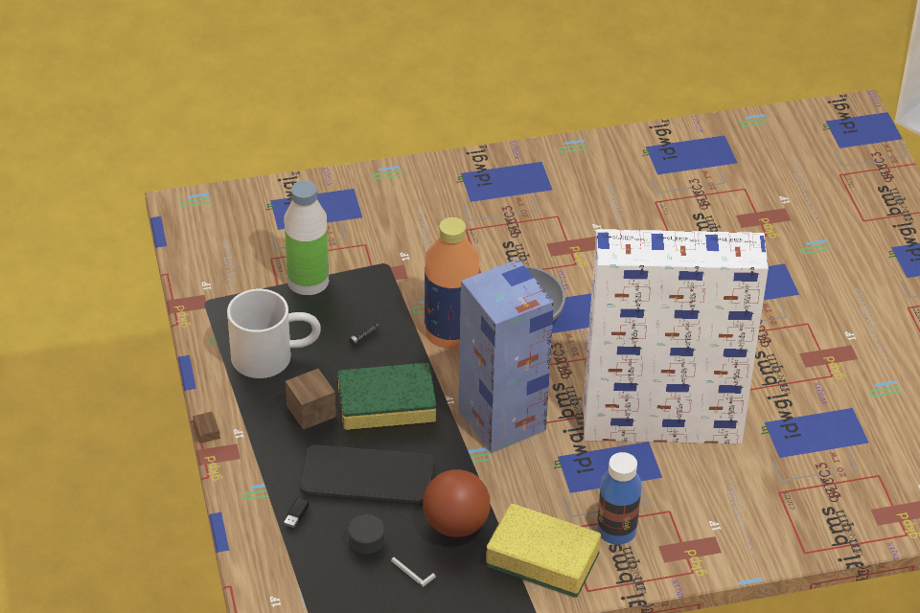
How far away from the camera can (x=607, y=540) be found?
101.28 inches

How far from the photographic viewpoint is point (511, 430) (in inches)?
104.50

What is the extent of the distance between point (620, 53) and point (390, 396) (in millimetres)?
1770

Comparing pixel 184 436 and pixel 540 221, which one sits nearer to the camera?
pixel 540 221

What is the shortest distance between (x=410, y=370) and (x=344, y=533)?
9.17 inches

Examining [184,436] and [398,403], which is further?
[184,436]

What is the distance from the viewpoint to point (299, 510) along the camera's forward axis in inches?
101.81

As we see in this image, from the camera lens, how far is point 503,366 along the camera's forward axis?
2569mm

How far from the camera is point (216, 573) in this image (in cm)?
344.5

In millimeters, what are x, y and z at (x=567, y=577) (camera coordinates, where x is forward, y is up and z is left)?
(2499, -289, -115)

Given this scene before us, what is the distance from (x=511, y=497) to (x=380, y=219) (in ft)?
1.58

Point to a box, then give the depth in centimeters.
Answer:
(504, 354), 255.7 centimeters

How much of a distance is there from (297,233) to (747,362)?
56.3cm

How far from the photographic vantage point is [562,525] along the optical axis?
2545 mm

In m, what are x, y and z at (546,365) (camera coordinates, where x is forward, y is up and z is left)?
(2.608, -0.066, -0.097)

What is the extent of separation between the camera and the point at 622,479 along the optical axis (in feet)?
8.22

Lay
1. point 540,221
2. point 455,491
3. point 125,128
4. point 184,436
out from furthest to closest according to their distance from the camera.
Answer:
point 125,128
point 184,436
point 540,221
point 455,491

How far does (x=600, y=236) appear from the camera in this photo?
8.239ft

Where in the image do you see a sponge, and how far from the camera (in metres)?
(386, 396), 2.684 metres
